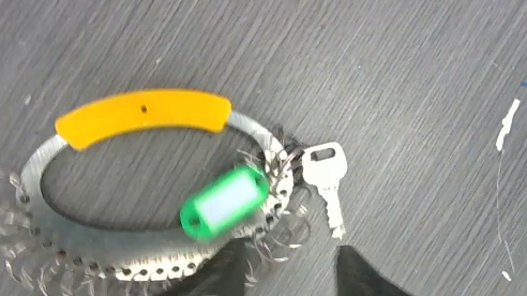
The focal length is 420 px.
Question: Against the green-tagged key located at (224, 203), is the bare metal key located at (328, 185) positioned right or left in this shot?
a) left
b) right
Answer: b

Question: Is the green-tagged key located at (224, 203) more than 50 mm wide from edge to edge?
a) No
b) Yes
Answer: a

